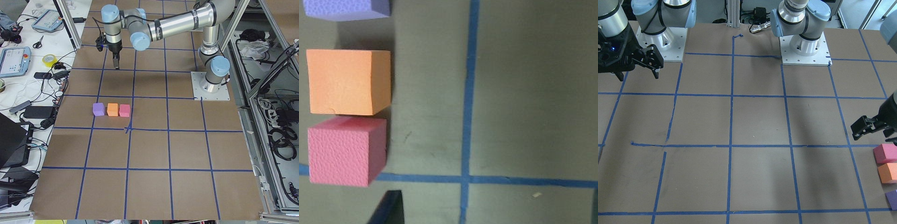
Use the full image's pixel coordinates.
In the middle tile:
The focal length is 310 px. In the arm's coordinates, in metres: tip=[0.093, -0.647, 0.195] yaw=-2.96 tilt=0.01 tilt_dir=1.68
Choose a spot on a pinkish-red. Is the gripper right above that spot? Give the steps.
Pinkish-red: at (345, 150)
Spot straight below the gripper: (488, 114)
Error right in the image ~ -0.142 m
Error up in the image ~ -0.022 m
Image right, in the arm's axes = (cos(yaw), sin(yaw)) = (cos(-2.96), sin(-2.96)) = (-0.984, -0.181)
Image up, in the arm's axes = (-sin(yaw), cos(yaw)) = (0.181, -0.984)
Move = error right * image right + error up * image up = -0.142 * (-0.984, -0.181) + (-0.022) * (0.181, -0.984) = (0.136, 0.047) m
New position = tip + move = (0.093, -0.647) + (0.136, 0.047) = (0.229, -0.600) m
Distance to move = sqrt(0.136**2 + 0.047**2) = 0.144 m
Lined up (within 0.02 m)? 0.144 >= 0.02, so no
